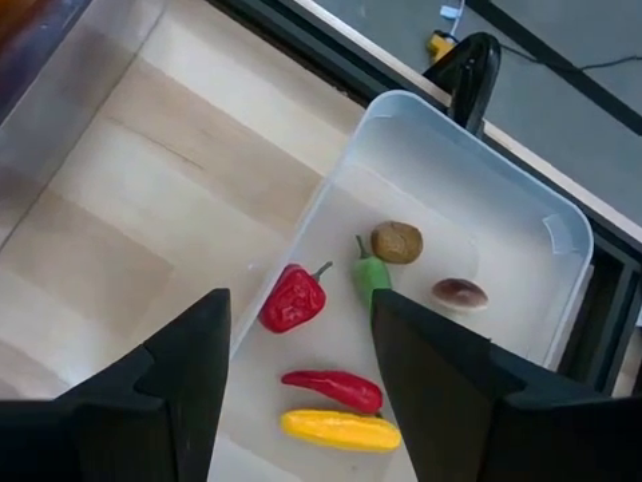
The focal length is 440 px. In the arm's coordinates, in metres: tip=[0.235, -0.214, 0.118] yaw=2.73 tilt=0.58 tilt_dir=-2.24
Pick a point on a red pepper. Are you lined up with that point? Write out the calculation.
Red pepper: at (294, 301)
Where the gripper would land: (255, 316)
Gap right in the image ≈ 0.019 m
Gap up in the image ≈ 0.008 m
Image right, in the arm's axes = (cos(yaw), sin(yaw)) = (cos(2.73), sin(2.73)) = (-0.916, 0.400)
Image up, in the arm's axes = (-sin(yaw), cos(yaw)) = (-0.400, -0.916)
Move = gap right * image right + gap up * image up = 0.019 * (-0.916, 0.400) + 0.008 * (-0.400, -0.916) = (-0.021, 0.000) m
Goal = tip + move = (0.235, -0.214) + (-0.021, 0.000) = (0.214, -0.214) m
Distance to move = sqrt((-0.021)^2 + 0.000^2) = 0.021 m
Lined up (within 0.02 m)? 0.021 >= 0.02, so no
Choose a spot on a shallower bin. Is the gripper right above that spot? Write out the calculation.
Shallower bin: at (420, 174)
Where the gripper would land: (255, 316)
Gap right in the image ≈ 0.095 m
Gap up in the image ≈ 0.081 m
Image right, in the arm's axes = (cos(yaw), sin(yaw)) = (cos(2.73), sin(2.73)) = (-0.916, 0.400)
Image up, in the arm's axes = (-sin(yaw), cos(yaw)) = (-0.400, -0.916)
Move = gap right * image right + gap up * image up = 0.095 * (-0.916, 0.400) + 0.081 * (-0.400, -0.916) = (-0.119, -0.036) m
Goal = tip + move = (0.235, -0.214) + (-0.119, -0.036) = (0.116, -0.250) m
Distance to move = sqrt((-0.119)^2 + (-0.036)^2) = 0.124 m
Lined up (within 0.02 m)? 0.124 >= 0.02, so no
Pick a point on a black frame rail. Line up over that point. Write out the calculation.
Black frame rail: at (277, 19)
Where the gripper would land: (255, 316)
Gap right in the image ≈ 0.011 m
Gap up in the image ≈ 0.165 m
Image right, in the arm's axes = (cos(yaw), sin(yaw)) = (cos(2.73), sin(2.73)) = (-0.916, 0.400)
Image up, in the arm's axes = (-sin(yaw), cos(yaw)) = (-0.400, -0.916)
Move = gap right * image right + gap up * image up = 0.011 * (-0.916, 0.400) + 0.165 * (-0.400, -0.916) = (-0.076, -0.147) m
Goal = tip + move = (0.235, -0.214) + (-0.076, -0.147) = (0.159, -0.361) m
Distance to move = sqrt((-0.076)^2 + (-0.147)^2) = 0.165 m
Lined up to begin with (within 0.02 m)? 0.165 >= 0.02, so no
